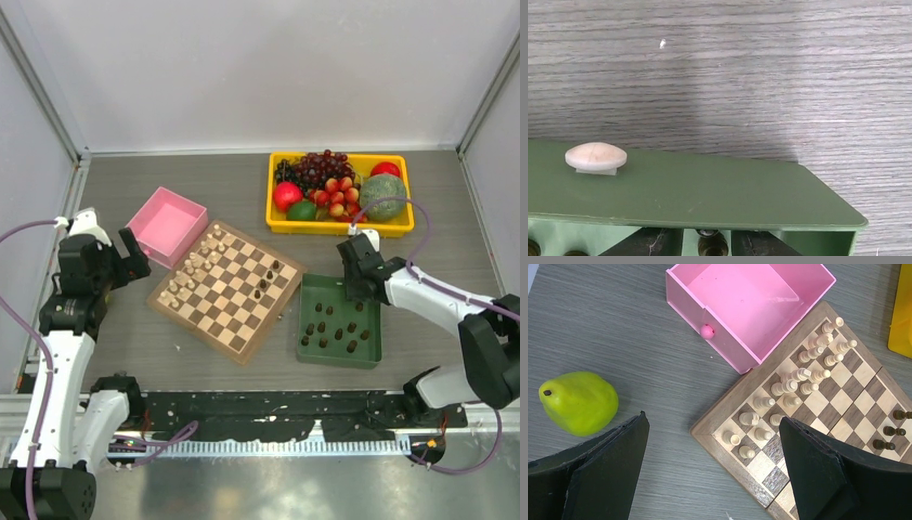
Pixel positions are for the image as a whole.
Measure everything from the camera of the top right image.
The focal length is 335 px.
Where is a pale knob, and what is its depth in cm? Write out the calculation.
Position in the image: (595, 157)
Edge pixels: (564, 156), (626, 160)
Apparent size = sqrt((626 - 564)**2 + (160 - 156)**2) = 62 px
Real size ~ 2.1 cm
Depth = focal length * real size / apparent size = 335 * 2.1 / 62 = 11.3 cm
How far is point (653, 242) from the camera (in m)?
0.096
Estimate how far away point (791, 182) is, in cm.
13.6
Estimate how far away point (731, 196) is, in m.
0.116
